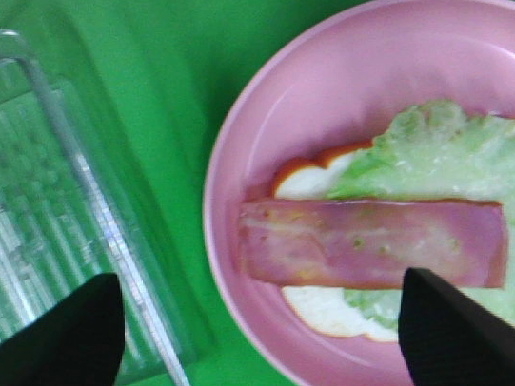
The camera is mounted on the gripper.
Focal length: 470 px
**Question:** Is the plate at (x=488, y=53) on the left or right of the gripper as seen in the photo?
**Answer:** right

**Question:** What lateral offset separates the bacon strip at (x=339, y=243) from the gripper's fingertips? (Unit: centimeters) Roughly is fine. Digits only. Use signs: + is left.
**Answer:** -4

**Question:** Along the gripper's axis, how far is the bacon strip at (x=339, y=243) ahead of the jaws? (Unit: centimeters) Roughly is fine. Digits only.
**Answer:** 10

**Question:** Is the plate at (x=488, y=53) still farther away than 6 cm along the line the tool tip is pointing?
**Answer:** yes

